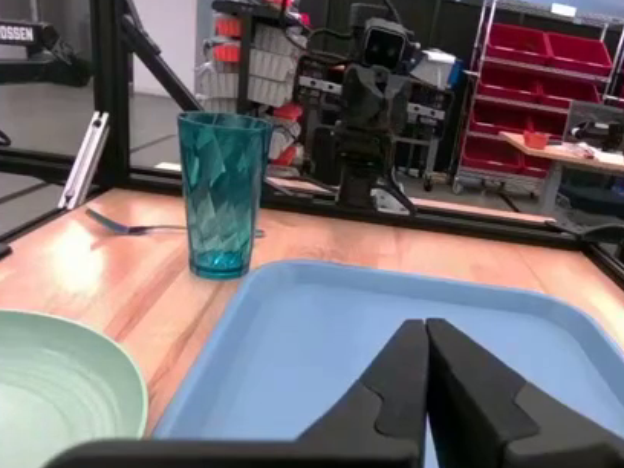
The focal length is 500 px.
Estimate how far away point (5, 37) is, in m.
0.65
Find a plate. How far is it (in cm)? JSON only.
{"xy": [13, 386], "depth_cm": 31.6}
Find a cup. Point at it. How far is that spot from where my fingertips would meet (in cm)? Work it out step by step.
Where the fingertips would meet: at (422, 337), depth ≈ 10.9 cm
Cup: at (224, 138), depth ≈ 44.2 cm
Ahead = object depth - fingertip depth = 44.2 - 10.9 = 33.3 cm
Right of the fingertips ≈ -14.5 cm
Down from the fingertips ≈ -12.1 cm
Straight-line distance = sqrt(ahead^2 + right^2 + down^2) = sqrt(33.3^2 + (-14.5)^2 + (-12.1)^2) = 38.3 cm
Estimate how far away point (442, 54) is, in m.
3.48
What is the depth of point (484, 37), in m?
3.59
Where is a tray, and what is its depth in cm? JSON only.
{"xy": [315, 312], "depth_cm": 46.2}
